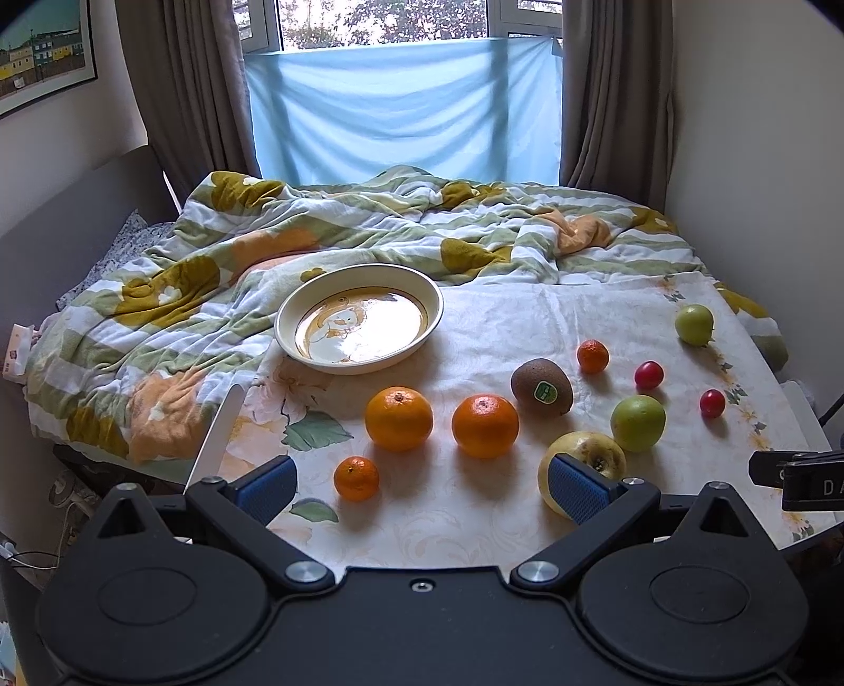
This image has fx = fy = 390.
Horizontally in the photo, is the path from the kiwi to the small mandarin to the right or to the left?
Left.

To put the cream plate near [432, 312] where the green apple is, should it go right or left in the photo?
Right.

Tell me whether the cream plate near [432, 312] has to head closer to the camera or farther from the camera to reach the small mandarin.
Closer.

From the camera's viewpoint, does the green apple sit closer or farther than the cream plate near [432, 312]?
Closer.

Is the small mandarin narrow enough to fit between gripper fingers opened all the way to 2 cm? (Y/N)
N.

